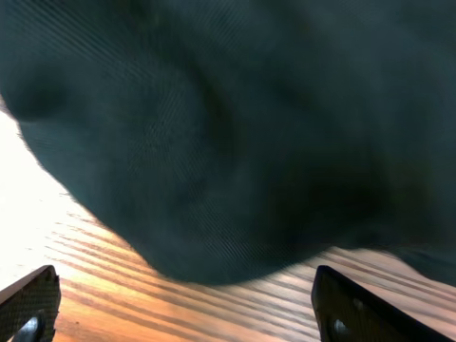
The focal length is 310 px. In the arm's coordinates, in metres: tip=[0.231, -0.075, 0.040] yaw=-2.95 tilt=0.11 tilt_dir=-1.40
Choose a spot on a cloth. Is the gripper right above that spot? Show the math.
Cloth: pixel (260, 128)
Spot straight below the gripper: (186, 207)
Gap right in the picture ≈ 0.032 m
Gap up in the picture ≈ 0.037 m
Picture right, in the arm's axes = (cos(yaw), sin(yaw)) = (cos(-2.95), sin(-2.95)) = (-0.982, -0.190)
Picture up, in the arm's axes = (-sin(yaw), cos(yaw)) = (0.190, -0.982)
Move = gap right × picture right + gap up × picture up = 0.032 × (-0.982, -0.190) + 0.037 × (0.190, -0.982) = (-0.024, -0.042) m
Goal = tip + move = (0.231, -0.075) + (-0.024, -0.042) = (0.207, -0.117) m
Distance to move = √((-0.024)² + (-0.042)²) = 0.048 m
Lined up (within 0.02 m)? 0.048 ≥ 0.02, so no
